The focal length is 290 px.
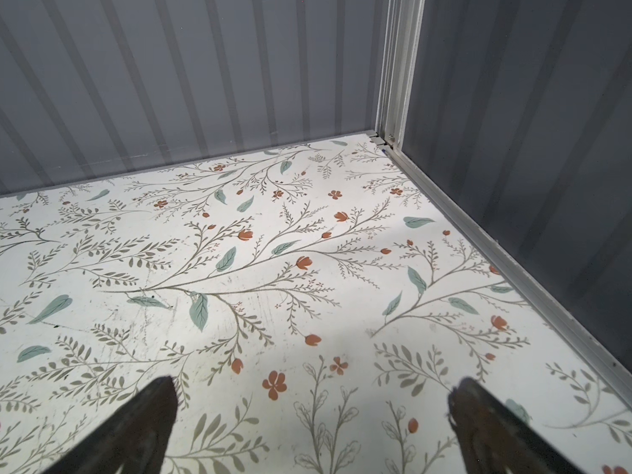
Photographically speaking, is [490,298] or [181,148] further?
[181,148]

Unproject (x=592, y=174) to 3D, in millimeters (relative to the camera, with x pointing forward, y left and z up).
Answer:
(228, -221, 47)

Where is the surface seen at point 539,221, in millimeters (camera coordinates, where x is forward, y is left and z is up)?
(280, -219, 14)

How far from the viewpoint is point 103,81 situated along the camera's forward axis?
1.182ft

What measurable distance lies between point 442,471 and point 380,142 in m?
0.41

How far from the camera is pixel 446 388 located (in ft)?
0.62

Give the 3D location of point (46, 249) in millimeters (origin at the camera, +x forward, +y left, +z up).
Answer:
(296, 282, -12)

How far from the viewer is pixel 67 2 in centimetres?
30.8

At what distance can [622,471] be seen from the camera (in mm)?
158

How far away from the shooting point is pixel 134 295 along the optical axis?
252mm

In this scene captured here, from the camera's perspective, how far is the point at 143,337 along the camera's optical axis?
22.3 centimetres

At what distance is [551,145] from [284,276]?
0.864ft

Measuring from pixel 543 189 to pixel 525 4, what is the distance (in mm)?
155

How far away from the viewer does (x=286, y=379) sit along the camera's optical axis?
19.8 centimetres

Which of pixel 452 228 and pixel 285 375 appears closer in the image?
pixel 285 375

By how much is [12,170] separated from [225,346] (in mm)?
429

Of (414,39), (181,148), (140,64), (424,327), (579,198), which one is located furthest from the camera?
(181,148)

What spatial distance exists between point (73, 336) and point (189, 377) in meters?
0.11

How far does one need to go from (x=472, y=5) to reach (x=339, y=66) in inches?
7.24

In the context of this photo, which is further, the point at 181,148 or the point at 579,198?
the point at 181,148

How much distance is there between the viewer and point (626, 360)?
0.23 m

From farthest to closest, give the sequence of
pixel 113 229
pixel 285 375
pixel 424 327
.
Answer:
1. pixel 113 229
2. pixel 424 327
3. pixel 285 375

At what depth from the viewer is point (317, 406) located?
18.5cm
